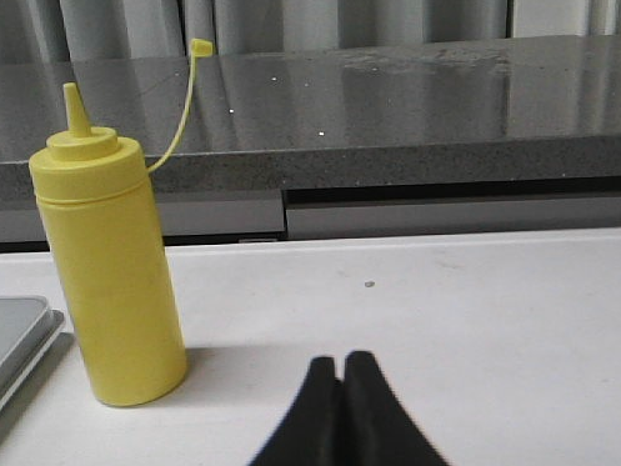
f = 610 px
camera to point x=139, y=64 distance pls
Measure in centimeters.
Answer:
108.2 centimeters
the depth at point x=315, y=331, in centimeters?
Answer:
46.6 centimeters
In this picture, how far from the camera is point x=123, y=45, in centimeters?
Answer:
120.1 centimeters
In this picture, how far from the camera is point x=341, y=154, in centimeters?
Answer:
56.4 centimeters
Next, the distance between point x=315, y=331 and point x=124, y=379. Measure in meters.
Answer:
0.141 meters
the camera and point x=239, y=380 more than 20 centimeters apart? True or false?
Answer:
True
